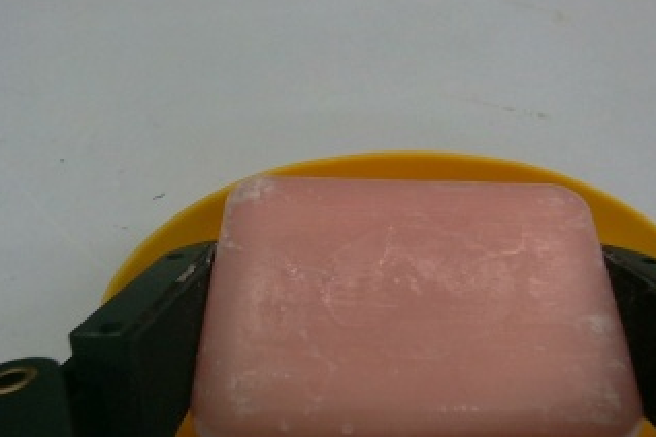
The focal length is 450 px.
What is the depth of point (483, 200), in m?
0.085
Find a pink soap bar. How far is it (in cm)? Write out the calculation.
Position in the image: (415, 332)
Endpoints: (208, 313), (618, 318)
Apparent span = √((618 − 208)² + (318 − 313)²) = 410 px
Real span ≈ 7.1 cm
Distance = focal length × real span ÷ apparent span = 450 × 7.1 ÷ 410 = 7.8 cm
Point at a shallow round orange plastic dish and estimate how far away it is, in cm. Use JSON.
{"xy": [646, 238], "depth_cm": 9.2}
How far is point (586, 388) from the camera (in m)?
0.071
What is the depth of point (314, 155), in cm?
17.8
